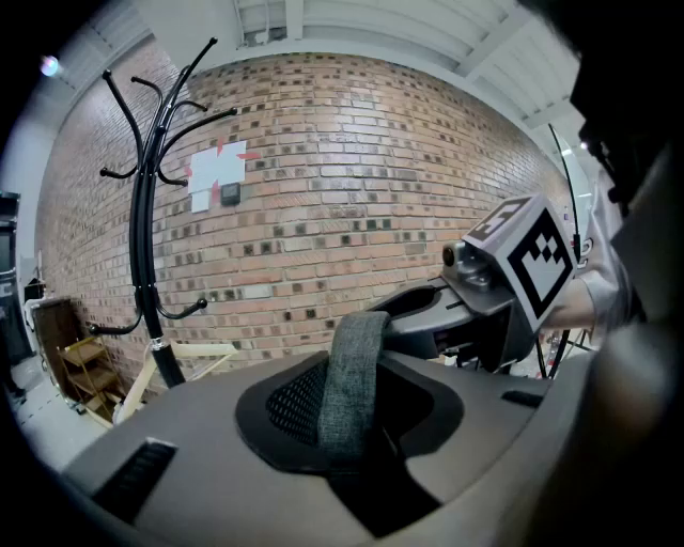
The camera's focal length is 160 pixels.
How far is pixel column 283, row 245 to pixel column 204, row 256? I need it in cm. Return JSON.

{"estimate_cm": 36.2}

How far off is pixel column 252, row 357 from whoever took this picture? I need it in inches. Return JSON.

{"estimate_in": 25.2}

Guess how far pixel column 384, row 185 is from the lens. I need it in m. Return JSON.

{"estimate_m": 0.673}

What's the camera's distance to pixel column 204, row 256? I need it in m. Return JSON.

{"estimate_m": 0.566}

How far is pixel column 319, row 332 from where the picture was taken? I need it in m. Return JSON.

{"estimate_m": 0.685}

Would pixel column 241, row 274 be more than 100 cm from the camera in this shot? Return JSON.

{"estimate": false}

